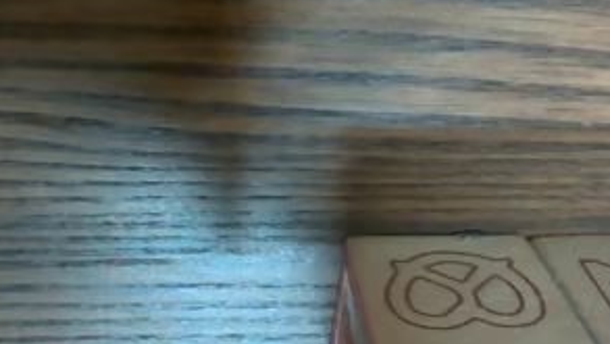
estimated depth of the surface at (11, 174)	9.8 cm
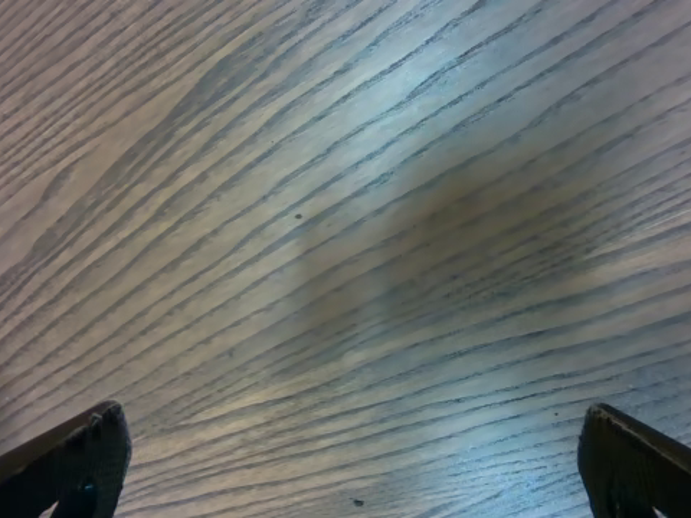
estimated depth of the surface at (619, 78)	13.9 cm
